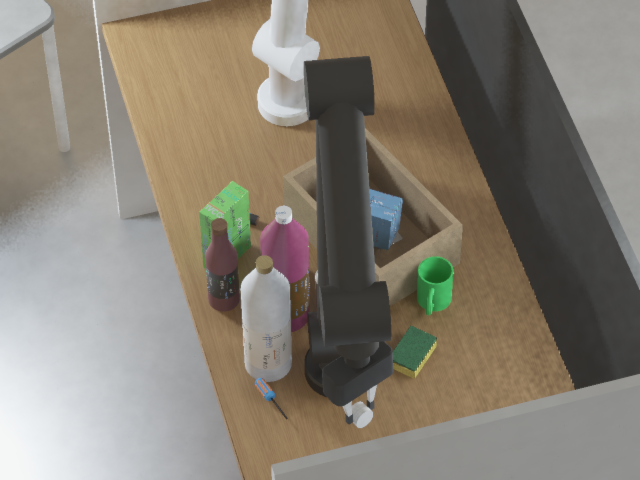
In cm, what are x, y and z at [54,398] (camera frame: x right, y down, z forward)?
(-58.2, 34.7, 505.2)

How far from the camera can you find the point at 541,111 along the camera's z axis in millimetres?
4385

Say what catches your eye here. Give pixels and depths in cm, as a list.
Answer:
- bottle (266, 322): 412.6 cm
- mug (434, 284): 430.4 cm

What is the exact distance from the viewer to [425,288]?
14.188ft

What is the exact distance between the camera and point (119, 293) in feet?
17.140

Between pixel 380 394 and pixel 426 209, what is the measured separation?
0.389 m

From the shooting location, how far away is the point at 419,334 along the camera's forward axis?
4304 mm

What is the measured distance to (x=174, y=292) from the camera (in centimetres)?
522.5

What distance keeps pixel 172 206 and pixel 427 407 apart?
2.229 ft

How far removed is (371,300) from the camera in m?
3.565

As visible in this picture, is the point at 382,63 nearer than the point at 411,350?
No

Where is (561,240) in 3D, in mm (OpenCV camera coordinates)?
(466, 1, 4453)

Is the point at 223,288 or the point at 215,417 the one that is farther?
the point at 215,417

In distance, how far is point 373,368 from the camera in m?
3.686

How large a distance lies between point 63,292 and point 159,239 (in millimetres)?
259

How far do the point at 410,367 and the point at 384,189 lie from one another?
0.433 metres

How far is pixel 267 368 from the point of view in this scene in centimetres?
424.1

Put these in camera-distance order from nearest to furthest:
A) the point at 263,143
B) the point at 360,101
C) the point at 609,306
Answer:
the point at 360,101 < the point at 609,306 < the point at 263,143
